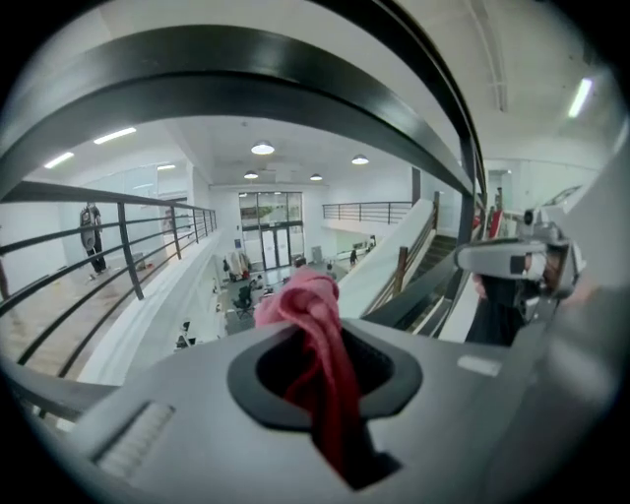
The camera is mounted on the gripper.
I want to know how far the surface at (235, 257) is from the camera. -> Approximately 6317 mm.
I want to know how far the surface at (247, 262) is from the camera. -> Approximately 6679 mm.
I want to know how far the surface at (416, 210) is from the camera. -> Approximately 3082 mm.
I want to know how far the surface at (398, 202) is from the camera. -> Approximately 4645 mm.
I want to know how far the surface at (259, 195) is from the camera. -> Approximately 6850 mm.
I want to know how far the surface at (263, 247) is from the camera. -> Approximately 7427 mm.
